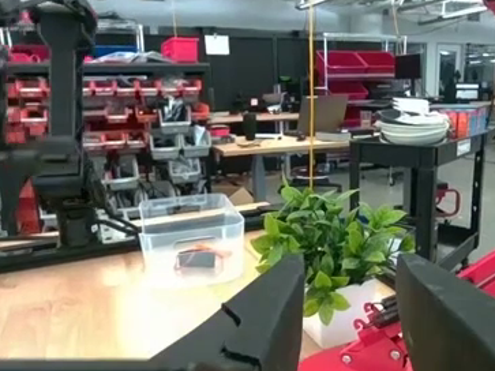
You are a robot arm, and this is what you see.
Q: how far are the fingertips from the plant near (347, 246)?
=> The straight-line distance between the gripper tips and the plant near (347, 246) is 29 centimeters.
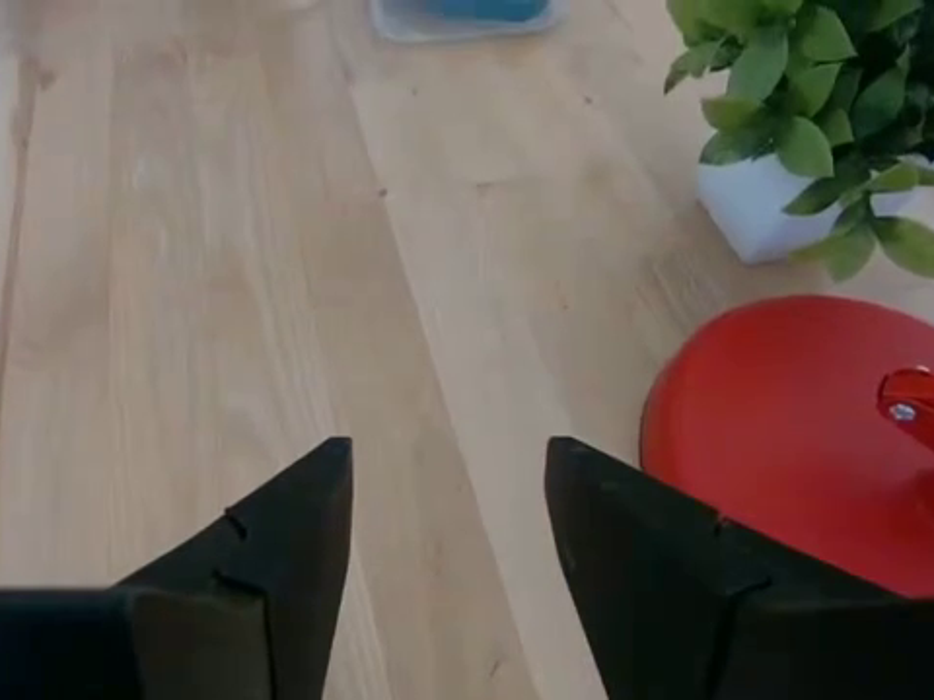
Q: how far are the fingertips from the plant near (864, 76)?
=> The straight-line distance between the gripper tips and the plant near (864, 76) is 22 centimeters.
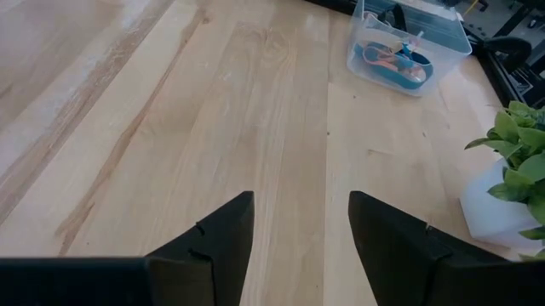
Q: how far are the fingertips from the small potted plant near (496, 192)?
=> The straight-line distance between the gripper tips and the small potted plant near (496, 192) is 18 centimeters.
